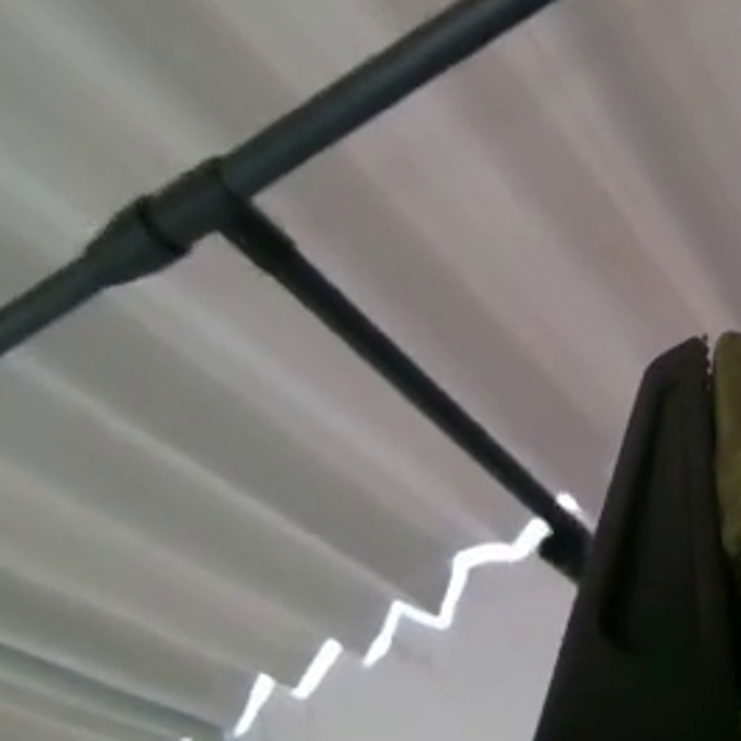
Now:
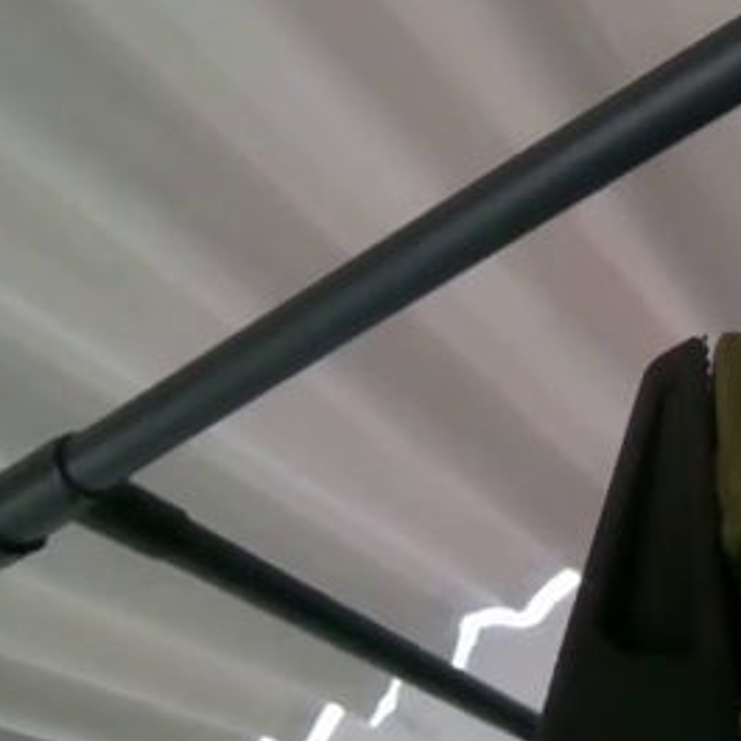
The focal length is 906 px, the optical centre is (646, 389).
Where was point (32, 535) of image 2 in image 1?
[186, 240]
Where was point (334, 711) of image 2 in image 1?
[331, 648]
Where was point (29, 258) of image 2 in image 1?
[79, 164]
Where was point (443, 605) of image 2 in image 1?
[436, 540]
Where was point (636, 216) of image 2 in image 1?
[634, 154]
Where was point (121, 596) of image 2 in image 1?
[137, 513]
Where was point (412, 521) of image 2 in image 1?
[413, 444]
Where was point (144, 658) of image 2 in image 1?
[153, 580]
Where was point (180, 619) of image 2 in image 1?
[190, 539]
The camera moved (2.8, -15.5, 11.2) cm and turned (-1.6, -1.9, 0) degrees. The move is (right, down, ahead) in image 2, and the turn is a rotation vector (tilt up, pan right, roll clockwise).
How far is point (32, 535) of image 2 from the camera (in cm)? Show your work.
Same point in image 1: (186, 240)
Lens distortion: too large to triangulate
Estimated depth: about 37.3 cm
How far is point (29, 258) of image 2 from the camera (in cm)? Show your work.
Same point in image 1: (79, 164)
Lens distortion: too large to triangulate
Estimated depth: about 95.8 cm
